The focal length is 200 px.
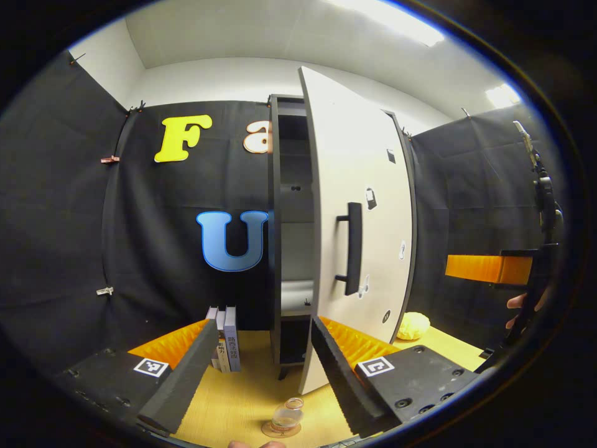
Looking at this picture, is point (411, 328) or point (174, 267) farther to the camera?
point (174, 267)

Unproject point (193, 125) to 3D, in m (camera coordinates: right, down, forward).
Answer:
(-0.525, -0.597, 0.814)

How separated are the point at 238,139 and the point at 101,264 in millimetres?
969

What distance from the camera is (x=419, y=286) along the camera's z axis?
1143 mm

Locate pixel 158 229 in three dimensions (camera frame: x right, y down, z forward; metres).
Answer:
(-0.616, 0.026, 0.727)

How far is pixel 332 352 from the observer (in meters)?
0.096

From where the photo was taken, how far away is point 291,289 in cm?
59.8

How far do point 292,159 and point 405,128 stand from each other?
1092mm

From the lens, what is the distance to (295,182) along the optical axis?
741 mm

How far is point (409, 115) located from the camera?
1202 millimetres

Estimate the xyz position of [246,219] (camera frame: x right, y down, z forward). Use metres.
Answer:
(-0.225, -0.020, 0.844)

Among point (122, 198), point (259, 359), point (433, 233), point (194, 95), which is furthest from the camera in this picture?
point (433, 233)

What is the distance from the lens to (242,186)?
0.861 metres

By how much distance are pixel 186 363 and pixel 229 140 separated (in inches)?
39.68

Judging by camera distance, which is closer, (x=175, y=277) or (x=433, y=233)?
(x=175, y=277)

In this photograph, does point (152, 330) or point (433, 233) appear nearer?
point (152, 330)

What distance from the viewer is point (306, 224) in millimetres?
736

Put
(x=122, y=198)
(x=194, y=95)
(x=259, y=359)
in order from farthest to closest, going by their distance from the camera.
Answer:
(x=194, y=95), (x=122, y=198), (x=259, y=359)

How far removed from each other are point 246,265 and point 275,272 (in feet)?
1.474

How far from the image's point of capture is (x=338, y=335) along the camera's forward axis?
11.9cm

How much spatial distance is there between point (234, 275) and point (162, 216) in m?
0.449

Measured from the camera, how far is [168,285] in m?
0.725

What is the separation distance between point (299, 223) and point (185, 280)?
0.581 metres
